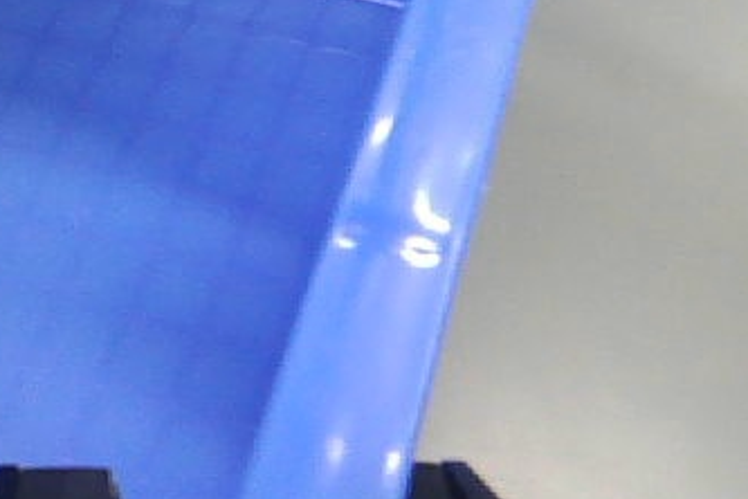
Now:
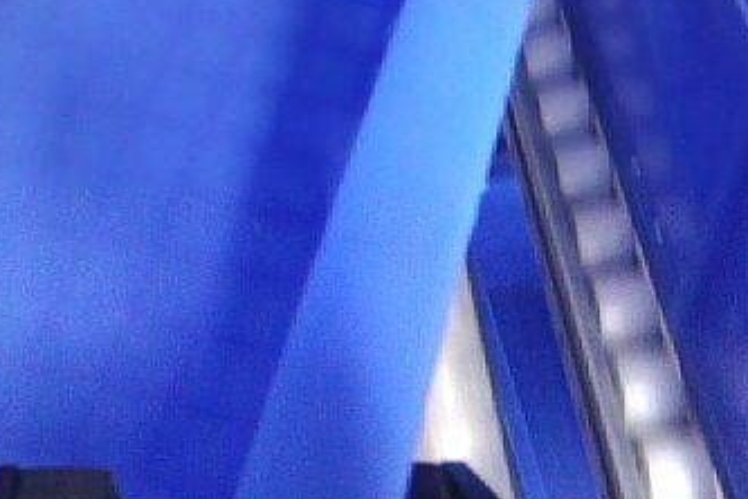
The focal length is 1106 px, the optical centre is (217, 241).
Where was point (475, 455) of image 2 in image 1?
[468, 454]
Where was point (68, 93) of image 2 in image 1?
[54, 85]
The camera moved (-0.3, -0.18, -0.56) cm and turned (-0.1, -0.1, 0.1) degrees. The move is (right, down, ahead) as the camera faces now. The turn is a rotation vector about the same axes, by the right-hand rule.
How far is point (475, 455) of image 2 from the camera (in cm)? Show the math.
In image 1: (468, 454)
Lens distortion: small
With the camera's turn undone = (468, 454) rotated by (0.1, 0.1, -0.1) degrees = (470, 452)
Disparity in x = 470 - 475 = -5 px, too small to triangulate
Estimated depth ~ 41.8 cm
